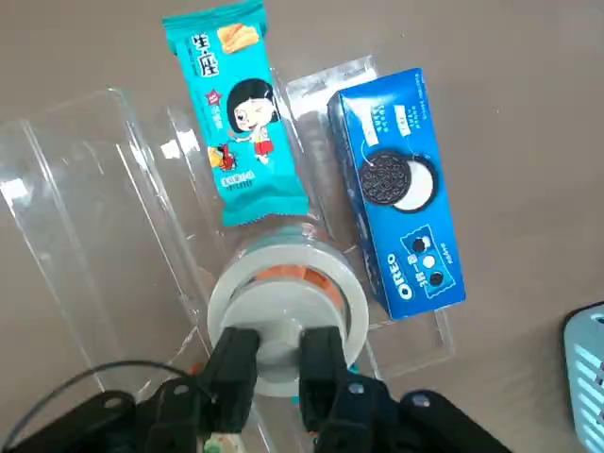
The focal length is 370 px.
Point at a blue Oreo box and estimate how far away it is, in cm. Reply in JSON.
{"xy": [380, 118], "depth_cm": 25.1}
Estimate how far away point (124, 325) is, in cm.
34.7
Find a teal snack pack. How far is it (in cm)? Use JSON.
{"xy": [217, 44], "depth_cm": 19.8}
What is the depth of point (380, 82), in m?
0.247
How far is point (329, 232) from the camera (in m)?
0.346
